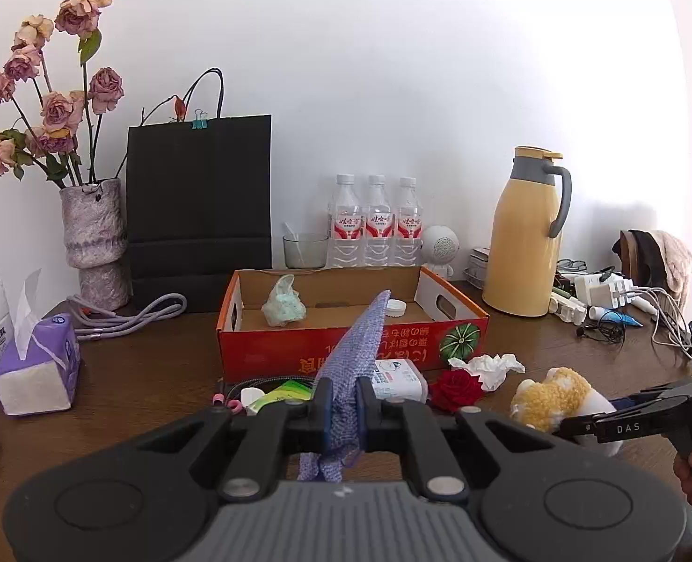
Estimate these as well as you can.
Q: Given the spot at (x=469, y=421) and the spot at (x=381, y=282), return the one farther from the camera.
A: The spot at (x=381, y=282).
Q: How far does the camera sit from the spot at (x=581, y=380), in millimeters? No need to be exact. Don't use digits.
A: Two hundred ninety-three millimetres.
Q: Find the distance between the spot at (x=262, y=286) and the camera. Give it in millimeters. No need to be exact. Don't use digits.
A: Five hundred sixty-eight millimetres.
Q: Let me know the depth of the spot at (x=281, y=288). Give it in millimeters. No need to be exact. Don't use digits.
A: Five hundred nineteen millimetres.
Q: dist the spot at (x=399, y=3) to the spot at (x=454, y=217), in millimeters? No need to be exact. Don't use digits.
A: Five hundred one millimetres.
